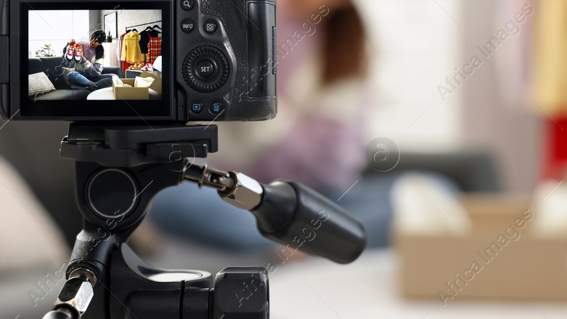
Is the camera hand grip more distant from the camera than 100 centimetres? Answer in JSON. -> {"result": false}
how far point (184, 5) from the camera hand grip at (309, 222)
Answer in cm. No need to be exact. Answer in JSON. -> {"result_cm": 13}
Find the depth of the camera lcd screen at (95, 59). Answer in cm. No need to be exact. Answer in JSON. -> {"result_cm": 43}
Less than 82 centimetres from the camera: is that where point (127, 113) is? Answer in JSON. -> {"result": true}
Distance between the camera lcd screen at (95, 59) and the camera at (130, 17) please
Answer in cm. No need to be exact. Answer in JSON. -> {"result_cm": 3}
does the camera at (130, 17) exceed 28 centimetres in distance from the camera
Answer in JSON. -> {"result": true}
camera to point (124, 67) distance pls
Answer in cm. No need to be exact. Answer in JSON. -> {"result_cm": 43}
